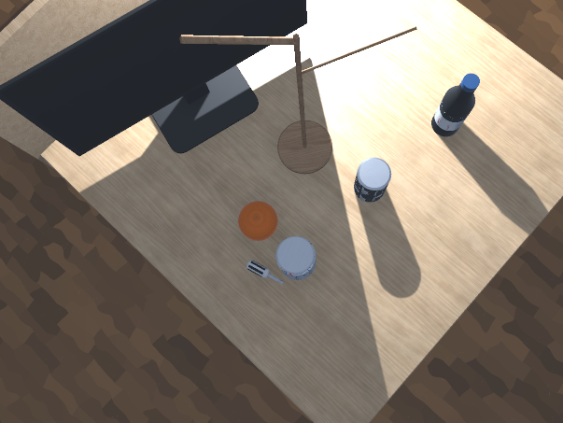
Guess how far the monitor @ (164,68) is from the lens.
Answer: Somewhere near 113 cm.
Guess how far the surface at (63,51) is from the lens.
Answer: Somewhere near 93 cm.
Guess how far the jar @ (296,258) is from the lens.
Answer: Somewhere near 114 cm.
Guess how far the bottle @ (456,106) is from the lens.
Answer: Somewhere near 115 cm.
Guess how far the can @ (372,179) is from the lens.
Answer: Somewhere near 117 cm.
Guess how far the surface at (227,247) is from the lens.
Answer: Somewhere near 128 cm.
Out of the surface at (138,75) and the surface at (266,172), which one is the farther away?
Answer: The surface at (266,172) is further.
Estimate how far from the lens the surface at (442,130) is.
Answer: It's 127 cm away.
